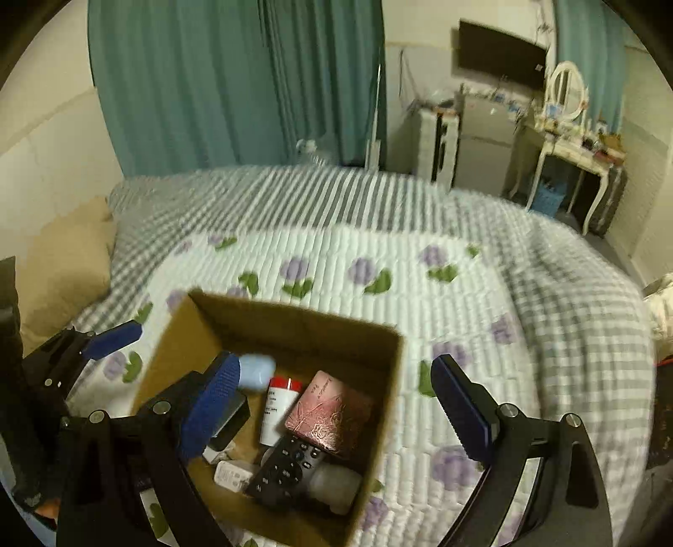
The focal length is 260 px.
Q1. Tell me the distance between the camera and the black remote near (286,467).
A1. 18.2 centimetres

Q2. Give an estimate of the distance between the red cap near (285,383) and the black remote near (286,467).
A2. 9.1 centimetres

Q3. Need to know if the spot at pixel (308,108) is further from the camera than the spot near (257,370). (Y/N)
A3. Y

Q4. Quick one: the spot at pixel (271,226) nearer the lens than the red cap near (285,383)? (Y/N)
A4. N

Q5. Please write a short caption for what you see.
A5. A robot gripper reaches toward a box of household odds and ends on a bed.

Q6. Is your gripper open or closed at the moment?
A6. My gripper is open, with its two fingers spread well apart.

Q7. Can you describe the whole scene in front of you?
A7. I'm looking at a bedroom, with an open box of small items resting on a bed covered in checked and floral fabric. Teal curtains hang behind the bed, and a wall-mounted screen and a white dressing table with a mirror are in the far corner. My gripper's dark fingers reach in from the bottom of the view.

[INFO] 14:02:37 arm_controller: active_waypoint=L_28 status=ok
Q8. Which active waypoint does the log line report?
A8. The log line reports L_28 as the active waypoint.

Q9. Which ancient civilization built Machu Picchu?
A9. The Inca

